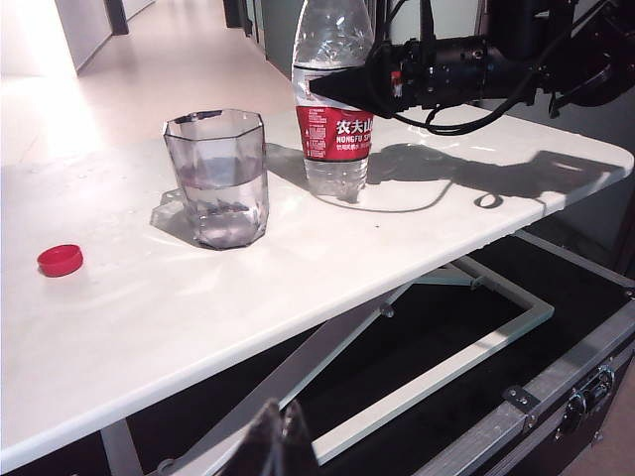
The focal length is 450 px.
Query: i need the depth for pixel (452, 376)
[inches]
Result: 22.3
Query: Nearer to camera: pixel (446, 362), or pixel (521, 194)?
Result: pixel (521, 194)
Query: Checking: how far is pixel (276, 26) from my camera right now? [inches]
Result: 188.2
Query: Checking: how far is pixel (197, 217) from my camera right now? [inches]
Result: 15.3
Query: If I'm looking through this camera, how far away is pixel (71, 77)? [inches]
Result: 201.8
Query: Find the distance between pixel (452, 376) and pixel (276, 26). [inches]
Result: 193.3
